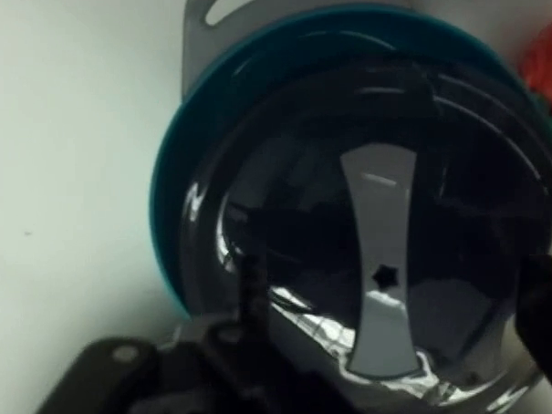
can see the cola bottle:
no
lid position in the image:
column 467, row 176
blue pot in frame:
yes
